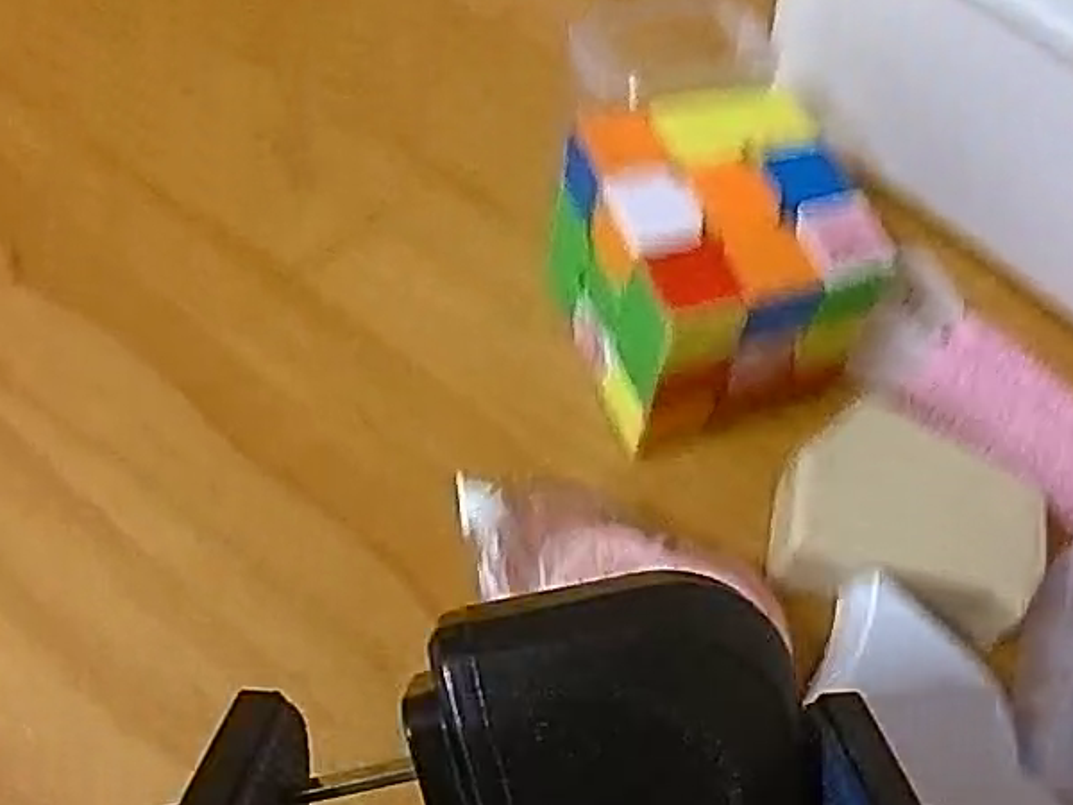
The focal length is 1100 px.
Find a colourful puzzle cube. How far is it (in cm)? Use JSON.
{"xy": [721, 269], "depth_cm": 21.4}
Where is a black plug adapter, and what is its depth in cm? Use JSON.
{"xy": [612, 754], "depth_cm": 10.1}
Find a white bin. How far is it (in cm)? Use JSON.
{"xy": [989, 34], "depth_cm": 23.4}
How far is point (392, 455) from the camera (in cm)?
24.9
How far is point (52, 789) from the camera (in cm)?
20.5
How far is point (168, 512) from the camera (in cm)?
23.8
